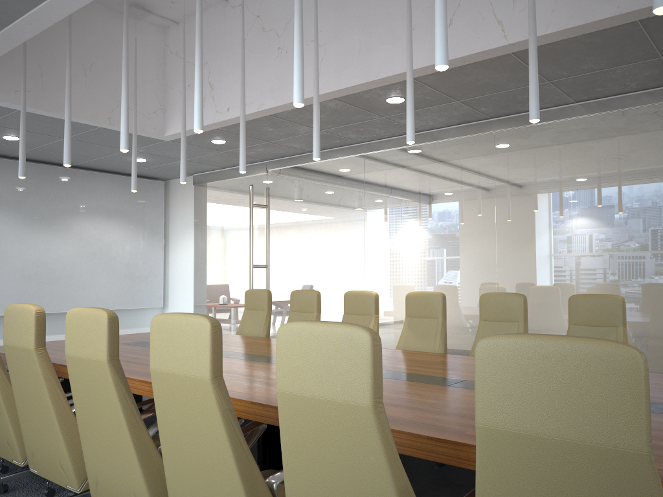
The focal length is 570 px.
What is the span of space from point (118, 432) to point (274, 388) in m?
0.90

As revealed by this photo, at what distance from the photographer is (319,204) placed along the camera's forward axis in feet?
29.3

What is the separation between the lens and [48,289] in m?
9.54

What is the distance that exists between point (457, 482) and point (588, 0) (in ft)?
12.5

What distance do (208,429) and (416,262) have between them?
5.64 m

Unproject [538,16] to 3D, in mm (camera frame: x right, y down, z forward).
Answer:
(1672, -1876, 4640)

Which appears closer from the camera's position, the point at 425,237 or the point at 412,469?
the point at 412,469

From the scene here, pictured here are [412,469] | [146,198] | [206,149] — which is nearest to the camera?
[412,469]

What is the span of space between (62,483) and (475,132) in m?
5.87

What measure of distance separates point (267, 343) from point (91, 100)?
387 centimetres

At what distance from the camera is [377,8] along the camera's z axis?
5.66 metres

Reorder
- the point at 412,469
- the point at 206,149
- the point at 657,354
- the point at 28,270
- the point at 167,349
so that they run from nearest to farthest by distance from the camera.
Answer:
1. the point at 167,349
2. the point at 412,469
3. the point at 657,354
4. the point at 206,149
5. the point at 28,270

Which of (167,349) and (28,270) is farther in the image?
(28,270)

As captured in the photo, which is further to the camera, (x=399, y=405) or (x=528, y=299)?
(x=528, y=299)

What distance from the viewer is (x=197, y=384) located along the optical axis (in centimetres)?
240

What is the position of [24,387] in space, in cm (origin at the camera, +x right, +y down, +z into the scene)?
(-191, 87, 357)

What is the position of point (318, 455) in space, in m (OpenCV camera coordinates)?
(-0.04, 0.73, 2.03)

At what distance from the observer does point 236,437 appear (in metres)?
2.39

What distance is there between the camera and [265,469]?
3.91 meters

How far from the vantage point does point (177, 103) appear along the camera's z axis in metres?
7.71

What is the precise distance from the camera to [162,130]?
25.8ft

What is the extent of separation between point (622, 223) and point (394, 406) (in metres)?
4.42

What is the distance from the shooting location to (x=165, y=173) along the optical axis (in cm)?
1080
